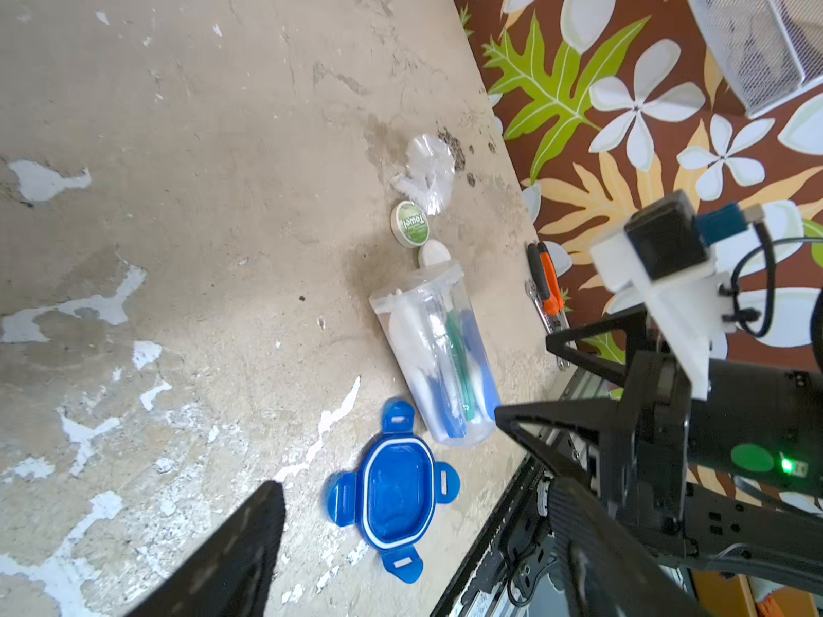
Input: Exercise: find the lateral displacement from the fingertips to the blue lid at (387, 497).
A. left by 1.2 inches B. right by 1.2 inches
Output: A
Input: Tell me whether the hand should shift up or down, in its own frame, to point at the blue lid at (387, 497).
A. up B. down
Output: B
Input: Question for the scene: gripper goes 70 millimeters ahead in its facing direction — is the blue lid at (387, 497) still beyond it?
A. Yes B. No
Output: A
